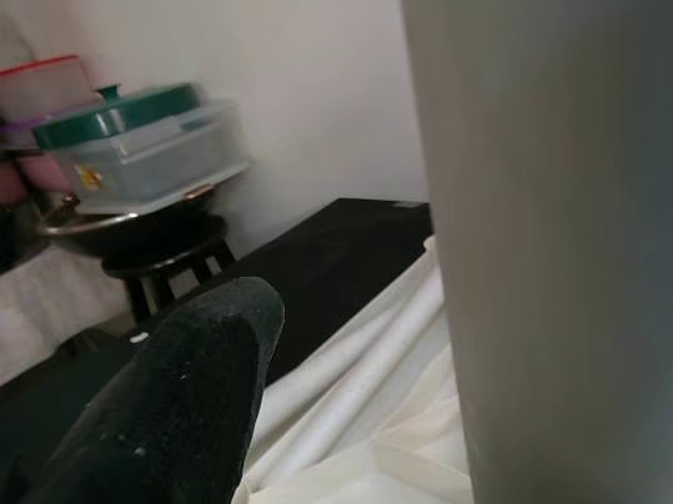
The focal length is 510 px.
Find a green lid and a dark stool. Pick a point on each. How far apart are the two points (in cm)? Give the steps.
Green lid: pixel (109, 119), depth ≈ 77.5 cm
Dark stool: pixel (184, 251), depth ≈ 86.8 cm
Offset across the image ≈ 22.0 cm
Depth offset = 86.8 - 77.5 = 9.3 cm
Distance = √(offset across the image² + depth offset²) = √(22.0² + 9.3²) = 23.9 cm
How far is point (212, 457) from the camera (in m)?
0.067
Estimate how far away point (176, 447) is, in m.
0.063
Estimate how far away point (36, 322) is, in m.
1.004
